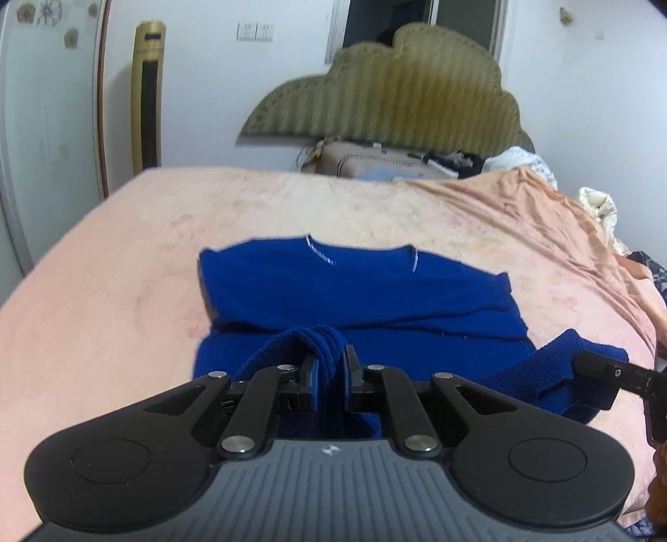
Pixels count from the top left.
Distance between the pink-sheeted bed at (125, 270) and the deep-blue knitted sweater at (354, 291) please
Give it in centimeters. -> 33.3 cm
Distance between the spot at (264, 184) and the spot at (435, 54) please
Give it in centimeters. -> 136.0 cm
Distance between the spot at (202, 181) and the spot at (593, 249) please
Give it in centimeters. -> 107.8 cm
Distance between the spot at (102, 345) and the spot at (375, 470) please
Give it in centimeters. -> 34.3 cm
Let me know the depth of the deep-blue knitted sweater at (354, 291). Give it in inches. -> 16.4 in
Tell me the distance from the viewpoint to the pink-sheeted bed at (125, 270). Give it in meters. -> 0.376 m
